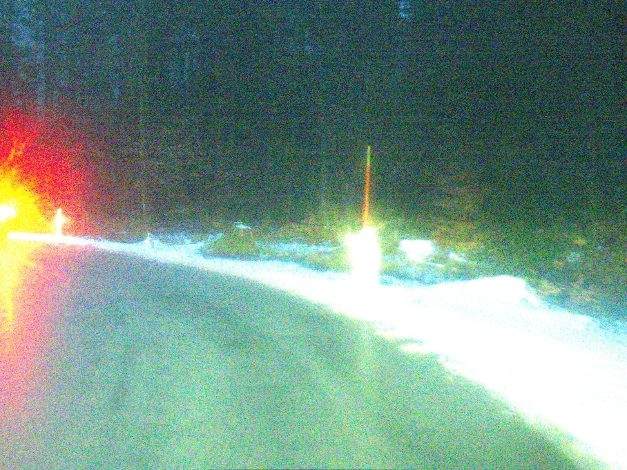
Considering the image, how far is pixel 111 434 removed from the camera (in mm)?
8594

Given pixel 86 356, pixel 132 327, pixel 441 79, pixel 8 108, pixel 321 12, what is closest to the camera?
pixel 86 356

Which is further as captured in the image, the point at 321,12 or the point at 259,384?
the point at 321,12

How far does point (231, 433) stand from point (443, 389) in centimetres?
231

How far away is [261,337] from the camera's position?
13823 mm

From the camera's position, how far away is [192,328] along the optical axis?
15.3 meters

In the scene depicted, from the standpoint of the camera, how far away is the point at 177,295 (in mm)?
19606

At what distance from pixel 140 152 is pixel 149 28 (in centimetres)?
1233

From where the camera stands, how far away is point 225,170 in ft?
182

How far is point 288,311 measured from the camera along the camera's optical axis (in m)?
16.8

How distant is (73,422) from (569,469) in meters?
3.37

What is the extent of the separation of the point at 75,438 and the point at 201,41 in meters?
46.6

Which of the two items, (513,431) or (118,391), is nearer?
(513,431)

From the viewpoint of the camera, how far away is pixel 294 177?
208 feet

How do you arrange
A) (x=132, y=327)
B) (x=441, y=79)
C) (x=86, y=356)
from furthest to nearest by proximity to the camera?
(x=441, y=79) → (x=132, y=327) → (x=86, y=356)

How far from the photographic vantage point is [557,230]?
28018 millimetres

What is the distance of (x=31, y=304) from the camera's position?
19705mm

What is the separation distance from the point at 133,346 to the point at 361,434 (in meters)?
5.17

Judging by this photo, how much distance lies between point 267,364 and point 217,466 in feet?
14.8

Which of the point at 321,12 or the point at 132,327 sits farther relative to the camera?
the point at 321,12

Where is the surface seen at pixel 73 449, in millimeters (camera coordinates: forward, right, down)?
(8220, -1471, 1306)

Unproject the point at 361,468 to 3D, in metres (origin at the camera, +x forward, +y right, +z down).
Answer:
(7.62, 0.27, 1.31)

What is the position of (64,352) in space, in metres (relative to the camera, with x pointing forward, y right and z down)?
(13.33, -2.47, 1.16)
